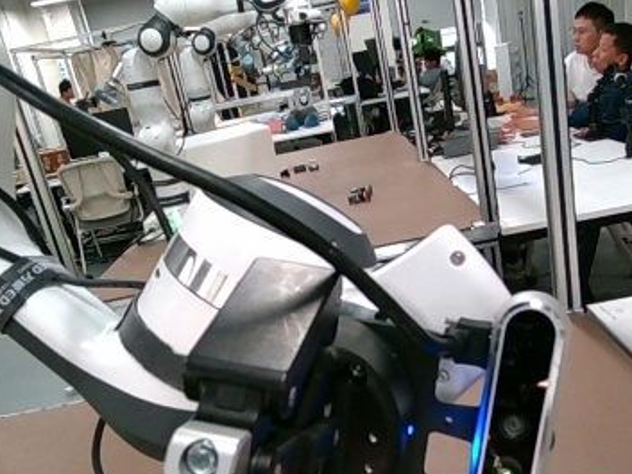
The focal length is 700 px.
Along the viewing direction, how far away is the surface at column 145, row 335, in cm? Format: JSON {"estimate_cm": 29.2}
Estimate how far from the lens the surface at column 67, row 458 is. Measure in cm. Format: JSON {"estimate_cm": 109.9}
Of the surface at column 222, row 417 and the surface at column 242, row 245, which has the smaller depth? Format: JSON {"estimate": "surface at column 222, row 417"}
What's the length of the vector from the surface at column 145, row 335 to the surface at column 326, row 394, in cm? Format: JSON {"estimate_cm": 8.3}
